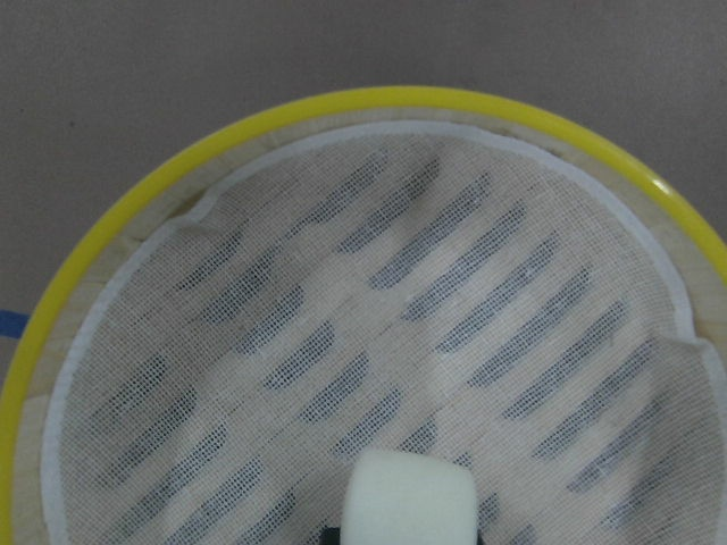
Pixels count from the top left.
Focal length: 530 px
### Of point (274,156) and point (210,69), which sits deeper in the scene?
Point (210,69)

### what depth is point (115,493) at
~16.6 cm

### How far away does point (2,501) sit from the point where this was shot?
~13.9 cm

